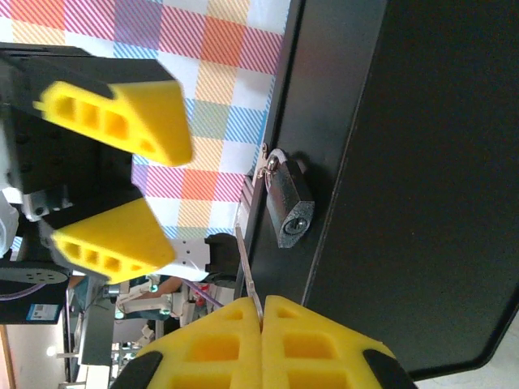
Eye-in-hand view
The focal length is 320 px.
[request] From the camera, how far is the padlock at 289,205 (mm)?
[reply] 140 mm
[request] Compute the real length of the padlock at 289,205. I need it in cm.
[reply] 5.0 cm
